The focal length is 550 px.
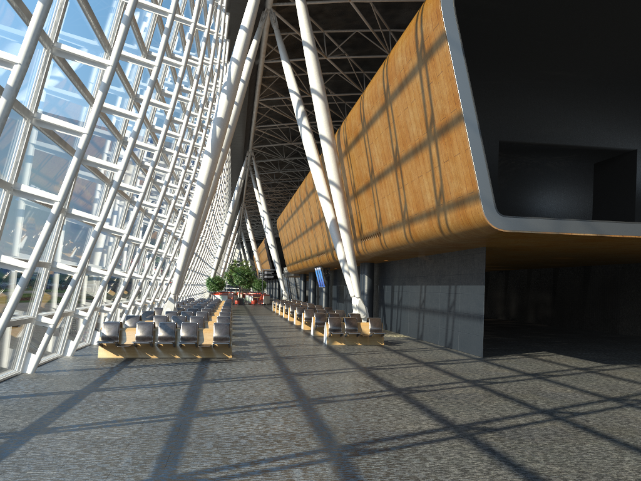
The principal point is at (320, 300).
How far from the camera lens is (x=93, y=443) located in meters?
6.30

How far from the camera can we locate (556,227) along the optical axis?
1141cm

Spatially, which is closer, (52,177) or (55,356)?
(52,177)

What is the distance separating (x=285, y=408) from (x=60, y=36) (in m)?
6.82

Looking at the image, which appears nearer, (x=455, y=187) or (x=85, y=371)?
(x=85, y=371)

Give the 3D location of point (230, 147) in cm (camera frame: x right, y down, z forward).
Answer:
(-790, -1344, 4853)

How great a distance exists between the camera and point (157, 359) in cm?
1336

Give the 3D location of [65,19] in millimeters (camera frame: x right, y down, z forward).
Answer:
(-4042, -4445, 8744)

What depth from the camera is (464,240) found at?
1331 cm

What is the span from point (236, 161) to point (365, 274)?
33.0 metres

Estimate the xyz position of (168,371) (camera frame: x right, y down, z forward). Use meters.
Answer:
(-3.19, 1.49, 11.58)

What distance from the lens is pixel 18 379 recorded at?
33.6ft

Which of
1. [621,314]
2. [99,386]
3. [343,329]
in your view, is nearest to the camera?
[99,386]

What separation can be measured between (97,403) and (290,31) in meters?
30.0

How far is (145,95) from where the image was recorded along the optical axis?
11.2 metres

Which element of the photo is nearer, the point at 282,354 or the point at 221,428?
the point at 221,428

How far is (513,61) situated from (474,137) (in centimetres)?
619

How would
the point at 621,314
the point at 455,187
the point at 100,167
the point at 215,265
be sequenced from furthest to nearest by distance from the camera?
the point at 215,265 → the point at 621,314 → the point at 455,187 → the point at 100,167

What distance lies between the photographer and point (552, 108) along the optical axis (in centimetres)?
1764

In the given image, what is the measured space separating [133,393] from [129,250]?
10474 millimetres

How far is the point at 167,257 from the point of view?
27.1m

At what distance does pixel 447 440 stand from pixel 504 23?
11016 mm

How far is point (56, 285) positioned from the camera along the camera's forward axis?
12.0 meters
